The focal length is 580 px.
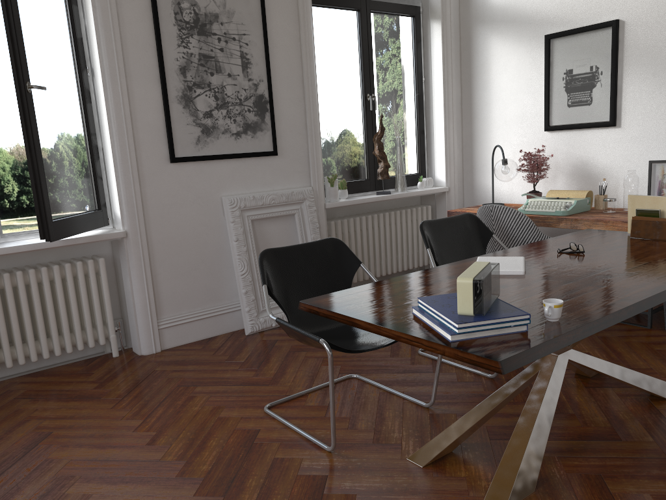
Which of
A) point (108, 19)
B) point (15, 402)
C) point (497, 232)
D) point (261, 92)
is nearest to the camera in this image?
point (15, 402)

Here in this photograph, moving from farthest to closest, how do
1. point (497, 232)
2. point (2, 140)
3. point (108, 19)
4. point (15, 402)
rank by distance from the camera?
1. point (2, 140)
2. point (497, 232)
3. point (108, 19)
4. point (15, 402)

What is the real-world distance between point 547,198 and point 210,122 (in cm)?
275

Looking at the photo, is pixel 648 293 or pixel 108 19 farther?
pixel 108 19

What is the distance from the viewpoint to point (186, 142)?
163 inches

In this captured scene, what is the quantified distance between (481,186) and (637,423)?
3.46 meters

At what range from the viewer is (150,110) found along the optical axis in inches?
156

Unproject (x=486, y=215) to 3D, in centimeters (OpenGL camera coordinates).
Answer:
(112, 35, -421)

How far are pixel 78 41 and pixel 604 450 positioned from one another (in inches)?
154

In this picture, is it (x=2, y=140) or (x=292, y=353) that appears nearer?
(x=292, y=353)

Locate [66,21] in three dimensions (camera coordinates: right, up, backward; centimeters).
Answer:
(-173, 156, -373)

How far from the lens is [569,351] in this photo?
2.71 metres

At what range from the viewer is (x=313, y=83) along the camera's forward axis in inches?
186

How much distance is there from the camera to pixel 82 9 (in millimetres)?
3886

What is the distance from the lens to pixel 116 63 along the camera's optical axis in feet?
12.4

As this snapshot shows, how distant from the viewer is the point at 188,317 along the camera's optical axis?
169 inches

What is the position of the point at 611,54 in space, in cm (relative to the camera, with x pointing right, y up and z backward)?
(220, 164, -456)

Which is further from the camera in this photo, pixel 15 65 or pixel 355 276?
pixel 355 276

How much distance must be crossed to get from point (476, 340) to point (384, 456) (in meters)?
1.04

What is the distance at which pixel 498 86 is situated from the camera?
17.9 ft

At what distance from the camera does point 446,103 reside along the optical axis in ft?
18.7

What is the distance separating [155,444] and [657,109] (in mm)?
4222

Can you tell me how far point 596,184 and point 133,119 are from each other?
3720mm
